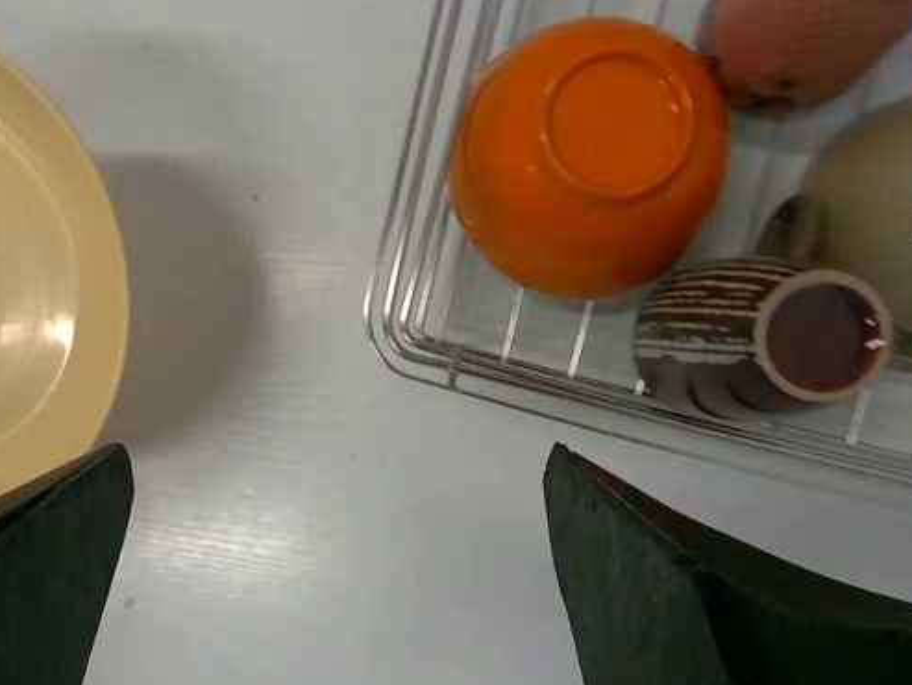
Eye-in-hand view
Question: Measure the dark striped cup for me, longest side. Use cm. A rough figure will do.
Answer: 9 cm.

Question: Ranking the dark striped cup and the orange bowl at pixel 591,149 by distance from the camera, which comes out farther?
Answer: The orange bowl.

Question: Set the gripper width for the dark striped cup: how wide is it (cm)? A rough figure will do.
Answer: 5 cm.

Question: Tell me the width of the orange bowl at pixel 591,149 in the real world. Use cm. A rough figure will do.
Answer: 10 cm.

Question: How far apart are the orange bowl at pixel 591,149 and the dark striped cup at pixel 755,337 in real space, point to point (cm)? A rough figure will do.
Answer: 9 cm.

